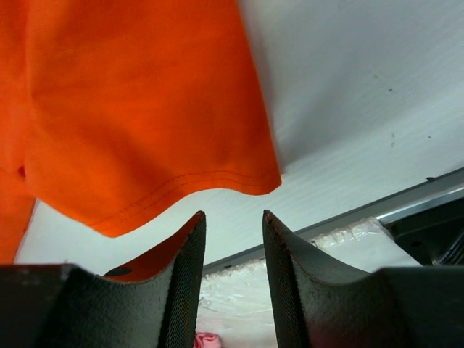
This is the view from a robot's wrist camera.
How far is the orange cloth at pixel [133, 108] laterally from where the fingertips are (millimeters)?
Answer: About 49 millimeters to the left.
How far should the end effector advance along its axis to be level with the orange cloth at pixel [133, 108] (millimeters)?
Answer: That'd be 32 millimeters.
